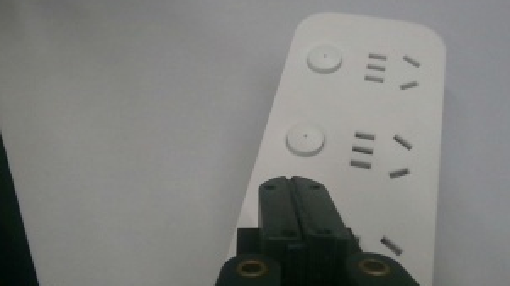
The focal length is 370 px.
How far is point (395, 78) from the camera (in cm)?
15.5
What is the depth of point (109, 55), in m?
0.217
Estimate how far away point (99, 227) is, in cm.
16.8
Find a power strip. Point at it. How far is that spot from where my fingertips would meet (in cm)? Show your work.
Where the fingertips would meet: pixel (277, 205), depth ≈ 11.2 cm
Power strip: pixel (365, 109), depth ≈ 14.9 cm
Ahead = object depth - fingertip depth = 14.9 - 11.2 = 3.7 cm
Right of the fingertips ≈ 3.8 cm
Down from the fingertips ≈ -3.7 cm
Distance = √(ahead² + right² + down²) = √(3.7² + 3.8² + (-3.7)²) = 6.5 cm
